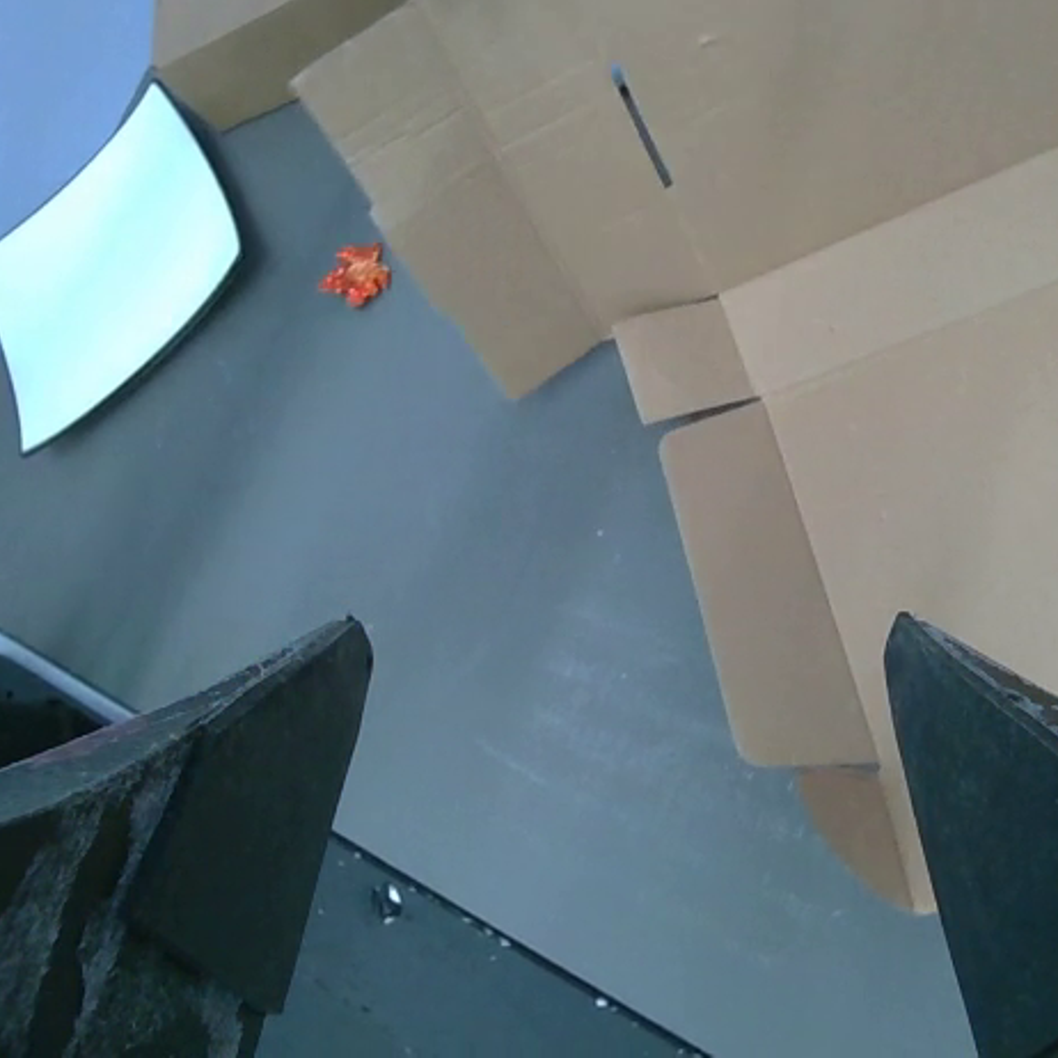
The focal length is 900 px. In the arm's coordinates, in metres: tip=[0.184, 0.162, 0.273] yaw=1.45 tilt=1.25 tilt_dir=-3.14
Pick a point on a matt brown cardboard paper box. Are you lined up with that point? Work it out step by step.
Matt brown cardboard paper box: at (814, 97)
Spot straight below the gripper: (857, 765)
Gap right in the image: about 0.017 m (as if seen from straight overhead; perspective puts the point's pixel left of the landing spot)
Gap up in the image: about 0.277 m
Image right, in the arm's axes = (cos(yaw), sin(yaw)) = (cos(1.45), sin(1.45)) = (0.121, 0.993)
Image up, in the arm's axes = (-sin(yaw), cos(yaw)) = (-0.993, 0.121)
Move = gap right * image right + gap up * image up = 0.017 * (0.121, 0.993) + 0.277 * (-0.993, 0.121) = (-0.273, 0.050) m
New position = tip + move = (0.184, 0.162) + (-0.273, 0.050) = (-0.089, 0.212) m
Length of the move = sqrt((-0.273)^2 + 0.050^2) = 0.278 m
Lined up (within 0.02 m)? 0.278 >= 0.02, so no
